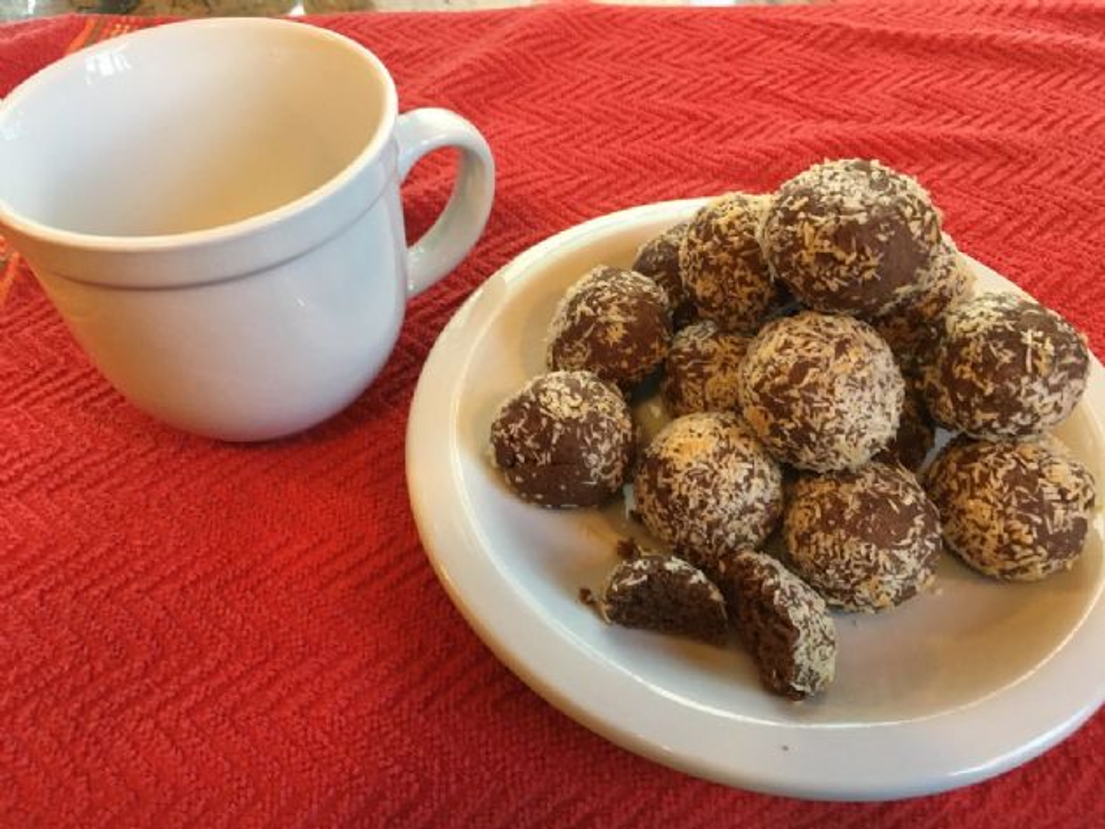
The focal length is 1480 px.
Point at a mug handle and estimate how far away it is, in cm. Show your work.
Position in the image: (462, 198)
Edge pixels: (441, 277), (446, 109)
Size in the image = √((446 - 441)² + (277 - 109)²) = 168 px
Physical size ≈ 4.4 cm
Depth = focal length · physical size / size in the image = 1480 · 4.4 / 168 = 38.8 cm
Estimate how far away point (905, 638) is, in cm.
32.8
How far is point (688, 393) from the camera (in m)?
0.36
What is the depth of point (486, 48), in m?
0.52
